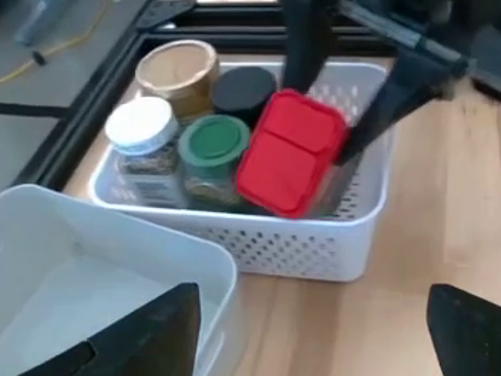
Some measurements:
What's the distance from my viewpoint to the white slotted bin located at (83, 261)? (in mm)
approx. 372 mm
What's the length of the vector from the white slotted bin located at (83, 261) to the red-lidded box located at (298, 137)? (in mm)
approx. 220 mm
Could you tell me the width of the red-lidded box? (in mm)
approx. 49 mm
